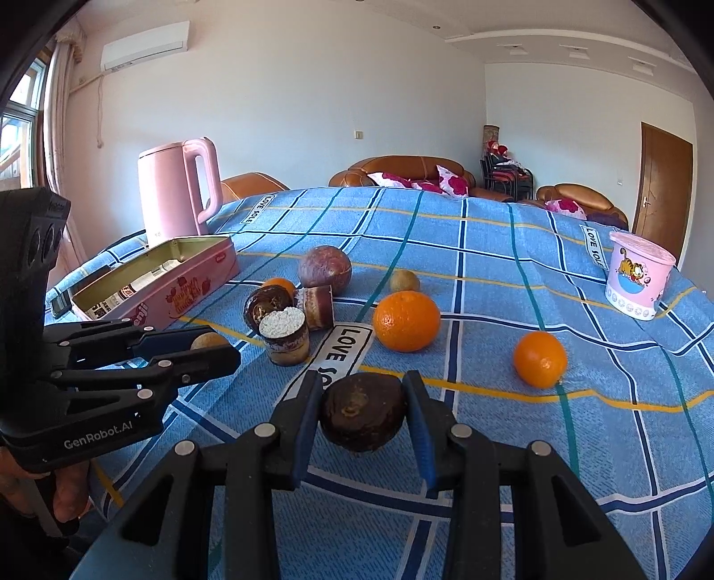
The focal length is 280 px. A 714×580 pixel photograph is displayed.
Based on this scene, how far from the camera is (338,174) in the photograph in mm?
2500

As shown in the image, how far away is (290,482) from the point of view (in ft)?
0.207

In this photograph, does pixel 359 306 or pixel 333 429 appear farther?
pixel 359 306

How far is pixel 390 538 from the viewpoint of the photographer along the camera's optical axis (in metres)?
0.084

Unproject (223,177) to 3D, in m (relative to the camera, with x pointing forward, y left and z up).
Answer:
(1.974, 1.189, 1.130)

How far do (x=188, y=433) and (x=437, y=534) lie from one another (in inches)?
5.58

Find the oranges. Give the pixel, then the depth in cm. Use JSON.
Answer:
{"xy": [406, 321], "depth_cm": 17.7}

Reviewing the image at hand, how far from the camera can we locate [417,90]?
8.433 feet

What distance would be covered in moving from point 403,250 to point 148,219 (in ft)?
1.598

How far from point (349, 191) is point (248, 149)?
2.137m

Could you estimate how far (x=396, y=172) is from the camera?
2.581 meters

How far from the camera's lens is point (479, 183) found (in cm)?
363.0

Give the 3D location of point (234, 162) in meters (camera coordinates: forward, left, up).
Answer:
(1.969, 1.094, 1.268)

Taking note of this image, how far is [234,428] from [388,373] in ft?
0.330

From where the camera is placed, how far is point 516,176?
117.46 inches

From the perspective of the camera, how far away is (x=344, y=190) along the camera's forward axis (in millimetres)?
488

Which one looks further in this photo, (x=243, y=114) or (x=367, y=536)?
(x=243, y=114)

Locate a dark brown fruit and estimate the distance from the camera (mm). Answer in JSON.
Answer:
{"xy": [364, 413], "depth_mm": 97}
